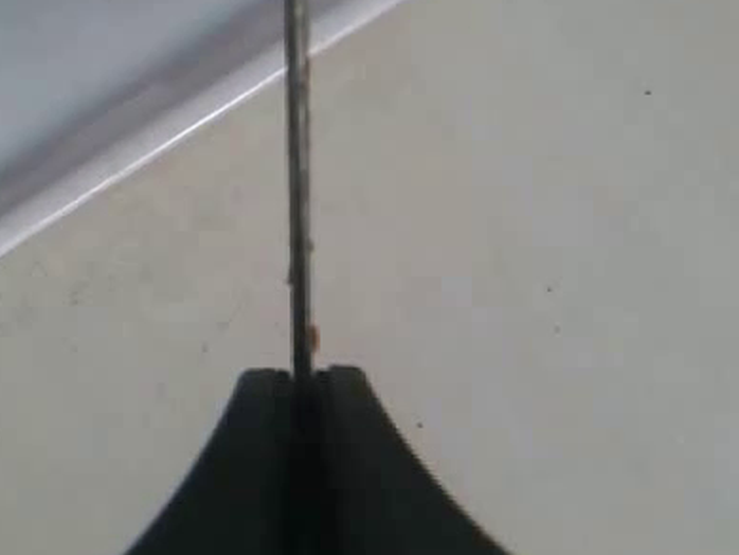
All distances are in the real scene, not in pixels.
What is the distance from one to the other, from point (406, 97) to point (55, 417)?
0.10m

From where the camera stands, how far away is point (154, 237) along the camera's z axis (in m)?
0.20

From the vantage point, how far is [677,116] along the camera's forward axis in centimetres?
20.4

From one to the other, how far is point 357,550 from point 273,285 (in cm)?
12.7

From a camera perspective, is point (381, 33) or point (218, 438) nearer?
point (218, 438)

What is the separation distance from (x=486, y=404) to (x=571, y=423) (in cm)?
1.7

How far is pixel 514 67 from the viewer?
0.20 metres

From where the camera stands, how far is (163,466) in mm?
203

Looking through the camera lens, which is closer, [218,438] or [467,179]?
[218,438]

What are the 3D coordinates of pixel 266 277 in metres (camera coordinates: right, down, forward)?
(-0.022, 0.000, 0.203)

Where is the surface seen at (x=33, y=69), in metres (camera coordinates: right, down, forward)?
(-0.076, -0.047, 0.204)

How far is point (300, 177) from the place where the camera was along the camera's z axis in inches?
8.00

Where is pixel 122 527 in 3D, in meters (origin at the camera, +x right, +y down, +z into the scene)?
(-0.053, 0.053, 0.203)

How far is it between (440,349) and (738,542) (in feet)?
0.23

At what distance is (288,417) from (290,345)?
9.9 centimetres

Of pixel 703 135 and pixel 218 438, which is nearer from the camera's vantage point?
pixel 218 438

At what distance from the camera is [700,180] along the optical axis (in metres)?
0.20

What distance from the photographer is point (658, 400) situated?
0.663 ft

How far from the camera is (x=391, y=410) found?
7.97 inches

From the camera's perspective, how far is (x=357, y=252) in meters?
0.20

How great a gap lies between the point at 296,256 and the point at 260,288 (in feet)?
0.04
